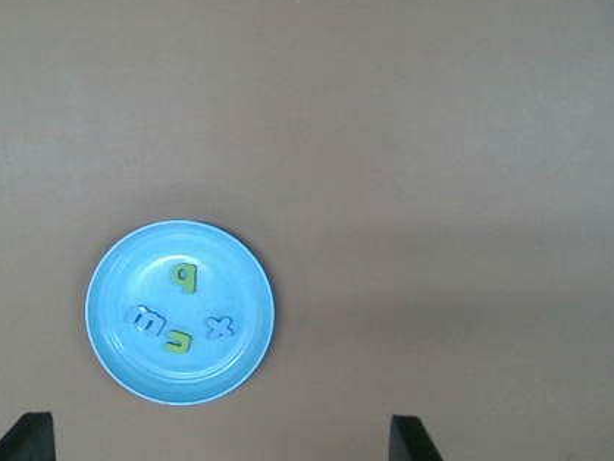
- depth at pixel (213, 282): 24.1in
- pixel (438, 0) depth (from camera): 24.5in
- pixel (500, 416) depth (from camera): 26.2in
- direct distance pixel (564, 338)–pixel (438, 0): 15.7in
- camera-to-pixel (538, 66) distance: 25.2in
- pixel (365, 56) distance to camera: 24.3in
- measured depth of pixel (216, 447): 24.9in
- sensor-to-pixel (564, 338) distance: 26.2in
